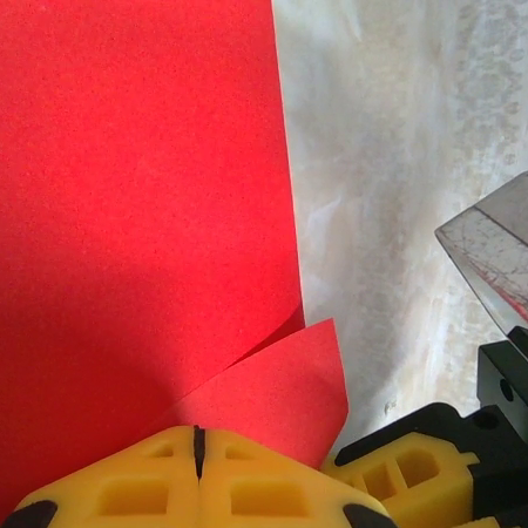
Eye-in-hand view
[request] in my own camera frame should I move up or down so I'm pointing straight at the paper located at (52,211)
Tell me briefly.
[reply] It's up.
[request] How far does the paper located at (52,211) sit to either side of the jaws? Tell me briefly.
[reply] 2.2 centimeters to the left.
